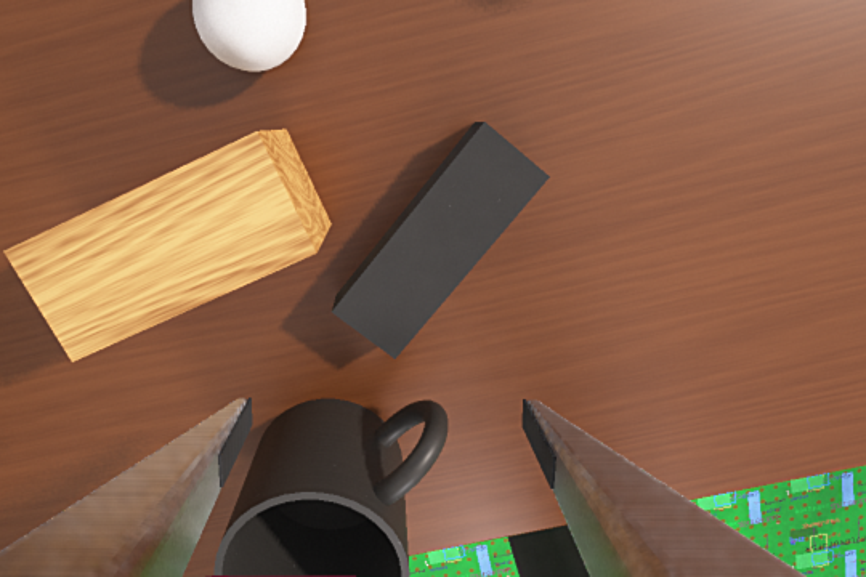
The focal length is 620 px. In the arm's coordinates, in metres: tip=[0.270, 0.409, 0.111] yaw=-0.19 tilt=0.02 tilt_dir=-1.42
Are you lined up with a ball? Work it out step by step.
Ball: pixel (250, 31)
Where the gripper would land: (385, 282)
Gap right in the image ≈ -0.049 m
Gap up in the image ≈ 0.097 m
Image right, in the arm's axes = (cos(yaw), sin(yaw)) = (cos(-0.19), sin(-0.19)) = (0.982, -0.189)
Image up, in the arm's axes = (-sin(yaw), cos(yaw)) = (0.189, 0.982)
Move = gap right × image right + gap up × image up = -0.049 × (0.982, -0.189) + 0.097 × (0.189, 0.982) = (-0.030, 0.105) m
Goal = tip + move = (0.270, 0.409) + (-0.030, 0.105) = (0.240, 0.514) m
Distance to move = √((-0.030)² + 0.105²) = 0.109 m
Lined up (within 0.02 m)? 0.109 ≥ 0.02, so no
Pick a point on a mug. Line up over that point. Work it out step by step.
Mug: pixel (337, 470)
Where the gripper would land: (385, 282)
Gap right in the image ≈ -0.020 m
Gap up in the image ≈ -0.067 m
Image right, in the arm's axes = (cos(yaw), sin(yaw)) = (cos(-0.19), sin(-0.19)) = (0.982, -0.189)
Image up, in the arm's axes = (-sin(yaw), cos(yaw)) = (0.189, 0.982)
Move = gap right × image right + gap up × image up = -0.020 × (0.982, -0.189) + (-0.067) × (0.189, 0.982) = (-0.032, -0.062) m
Goal = tip + move = (0.270, 0.409) + (-0.032, -0.062) = (0.238, 0.347) m
Distance to move = √((-0.032)² + (-0.062)²) = 0.070 m
Already lined up (within 0.02 m)? 0.070 ≥ 0.02, so no
